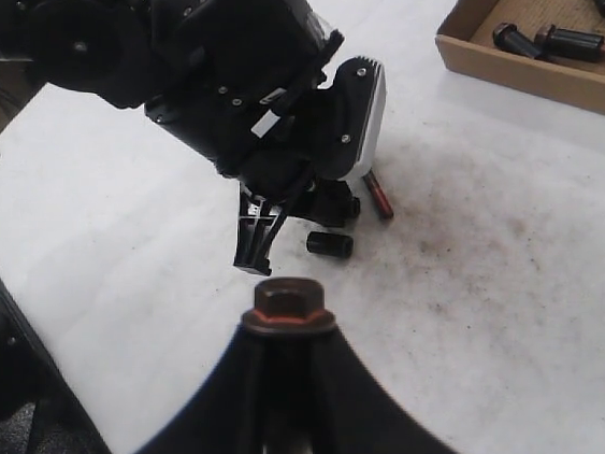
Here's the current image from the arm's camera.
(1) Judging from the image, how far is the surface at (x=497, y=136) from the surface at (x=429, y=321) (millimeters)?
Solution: 156
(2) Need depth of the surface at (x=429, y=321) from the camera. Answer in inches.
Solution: 15
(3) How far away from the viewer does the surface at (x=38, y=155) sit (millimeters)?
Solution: 685
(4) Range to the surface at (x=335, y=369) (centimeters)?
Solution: 9
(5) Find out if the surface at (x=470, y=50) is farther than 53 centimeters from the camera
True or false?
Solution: False.
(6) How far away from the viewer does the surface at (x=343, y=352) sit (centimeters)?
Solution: 10
